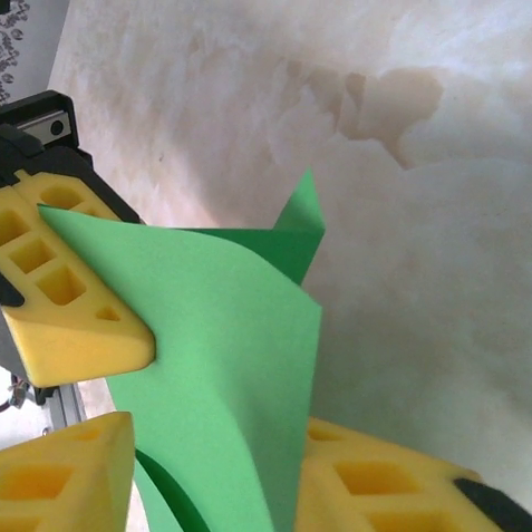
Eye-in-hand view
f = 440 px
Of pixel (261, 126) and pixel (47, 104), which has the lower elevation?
Pixel (261, 126)
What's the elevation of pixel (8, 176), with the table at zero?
10.1 cm
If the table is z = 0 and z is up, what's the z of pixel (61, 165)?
8.6 cm
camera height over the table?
12.2 cm
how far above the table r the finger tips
6.6 cm
